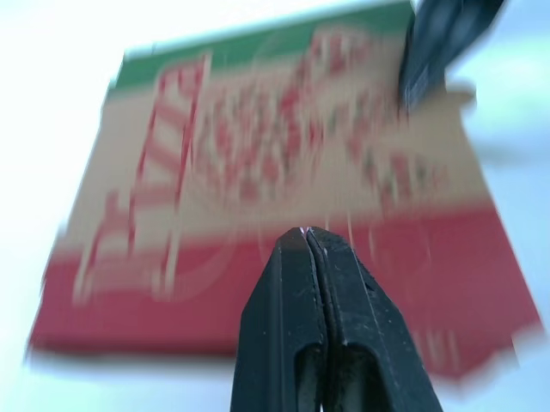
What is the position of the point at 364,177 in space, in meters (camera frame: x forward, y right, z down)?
(0.150, 0.039, -0.013)

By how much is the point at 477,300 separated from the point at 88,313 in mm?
159

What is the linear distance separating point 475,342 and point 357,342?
0.232 feet

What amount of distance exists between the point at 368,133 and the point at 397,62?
0.05m

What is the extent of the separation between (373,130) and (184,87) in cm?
12.9

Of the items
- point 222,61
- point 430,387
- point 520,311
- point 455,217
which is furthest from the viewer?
point 222,61

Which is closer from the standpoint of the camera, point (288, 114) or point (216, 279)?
point (216, 279)

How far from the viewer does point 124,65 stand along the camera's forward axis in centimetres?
25.5

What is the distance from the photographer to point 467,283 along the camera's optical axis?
0.12 metres

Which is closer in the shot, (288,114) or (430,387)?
(430,387)

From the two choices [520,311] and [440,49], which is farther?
[440,49]

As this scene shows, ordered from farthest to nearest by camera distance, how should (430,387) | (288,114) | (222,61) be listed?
(222,61)
(288,114)
(430,387)

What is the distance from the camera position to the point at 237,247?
0.490 feet

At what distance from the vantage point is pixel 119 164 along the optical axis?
0.654 ft

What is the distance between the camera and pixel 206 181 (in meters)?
0.17

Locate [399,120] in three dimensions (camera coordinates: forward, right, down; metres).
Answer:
(0.160, 0.058, -0.040)

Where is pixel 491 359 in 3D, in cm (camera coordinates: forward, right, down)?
(10.1, 6.4, 4.6)

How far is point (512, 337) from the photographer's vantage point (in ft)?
0.34

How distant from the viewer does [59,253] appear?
17.6cm

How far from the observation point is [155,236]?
16.5 cm

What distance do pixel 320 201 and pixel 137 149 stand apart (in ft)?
0.39

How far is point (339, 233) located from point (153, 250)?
0.09 metres

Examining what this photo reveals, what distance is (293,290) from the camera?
0.215ft
